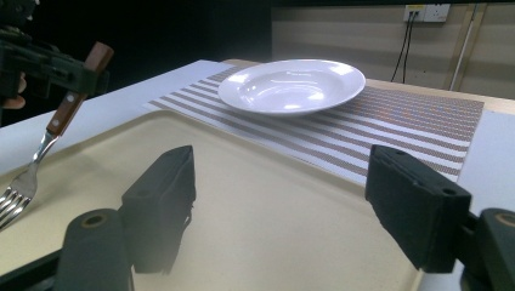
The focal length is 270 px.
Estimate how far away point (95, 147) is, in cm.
34.4
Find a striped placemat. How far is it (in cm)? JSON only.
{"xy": [424, 124], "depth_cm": 31.8}
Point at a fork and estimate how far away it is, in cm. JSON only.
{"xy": [18, 195], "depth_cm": 26.4}
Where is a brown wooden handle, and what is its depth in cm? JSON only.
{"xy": [101, 53], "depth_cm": 24.7}
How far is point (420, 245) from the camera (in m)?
0.072
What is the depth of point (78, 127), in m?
0.407
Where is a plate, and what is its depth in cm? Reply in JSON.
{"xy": [295, 87], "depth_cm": 43.2}
